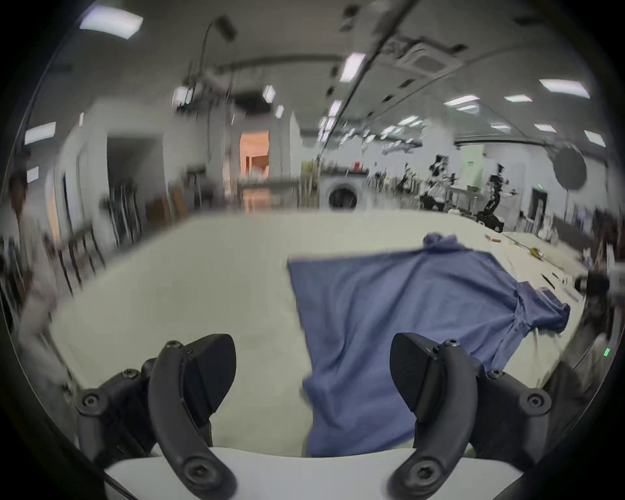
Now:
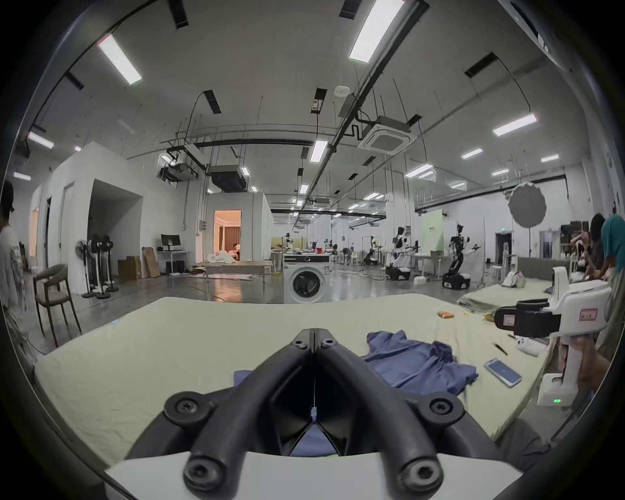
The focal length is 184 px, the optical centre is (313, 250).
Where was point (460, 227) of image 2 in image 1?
[500, 167]
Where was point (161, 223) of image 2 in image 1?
[185, 159]
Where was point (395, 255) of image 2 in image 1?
[431, 183]
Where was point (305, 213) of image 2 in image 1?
[336, 135]
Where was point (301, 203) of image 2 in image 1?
[331, 124]
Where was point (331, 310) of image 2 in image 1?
[377, 216]
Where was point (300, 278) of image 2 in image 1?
[335, 195]
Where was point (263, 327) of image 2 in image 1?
[308, 225]
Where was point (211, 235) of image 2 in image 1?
[238, 162]
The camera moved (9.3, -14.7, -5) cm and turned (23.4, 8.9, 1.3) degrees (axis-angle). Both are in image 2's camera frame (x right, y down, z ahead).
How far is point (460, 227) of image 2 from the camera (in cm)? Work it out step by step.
Match in image 1: (500, 167)
Lens distortion: too large to triangulate
Depth by eye ≈ 357.8 cm
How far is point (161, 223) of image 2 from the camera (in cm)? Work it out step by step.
Match in image 1: (185, 159)
Lens distortion: too large to triangulate
Depth by eye ≈ 465.4 cm
